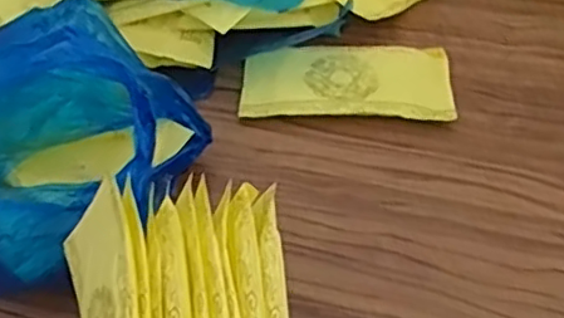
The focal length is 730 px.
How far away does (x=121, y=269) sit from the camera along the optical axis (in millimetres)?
352

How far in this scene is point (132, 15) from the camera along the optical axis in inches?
24.29

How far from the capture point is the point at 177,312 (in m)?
0.354

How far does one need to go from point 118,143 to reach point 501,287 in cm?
29.4

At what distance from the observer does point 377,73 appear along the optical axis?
0.617 meters

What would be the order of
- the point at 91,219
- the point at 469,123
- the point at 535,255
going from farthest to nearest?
the point at 469,123 > the point at 535,255 > the point at 91,219

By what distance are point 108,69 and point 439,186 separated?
0.260m

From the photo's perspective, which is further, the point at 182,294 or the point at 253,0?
the point at 253,0

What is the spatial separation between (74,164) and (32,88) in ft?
0.206

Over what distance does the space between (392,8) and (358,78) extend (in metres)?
0.090

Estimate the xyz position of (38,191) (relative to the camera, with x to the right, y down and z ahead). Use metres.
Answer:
(-0.159, 0.021, 0.469)

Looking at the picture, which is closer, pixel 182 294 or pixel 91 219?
pixel 182 294

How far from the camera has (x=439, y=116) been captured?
0.596 m

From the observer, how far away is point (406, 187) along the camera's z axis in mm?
559

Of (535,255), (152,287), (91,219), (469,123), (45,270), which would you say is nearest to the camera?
(152,287)

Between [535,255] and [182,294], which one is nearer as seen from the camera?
[182,294]

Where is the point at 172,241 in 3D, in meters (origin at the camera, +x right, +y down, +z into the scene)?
(-0.057, 0.043, 0.374)

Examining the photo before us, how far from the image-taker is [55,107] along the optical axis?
1.636ft

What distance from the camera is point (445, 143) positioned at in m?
0.581

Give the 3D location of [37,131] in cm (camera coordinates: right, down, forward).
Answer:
(-17.0, -1.9, 49.8)

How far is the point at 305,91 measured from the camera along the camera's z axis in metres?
0.608

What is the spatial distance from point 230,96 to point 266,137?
5.7 cm

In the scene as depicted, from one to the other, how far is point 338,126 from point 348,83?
44 mm
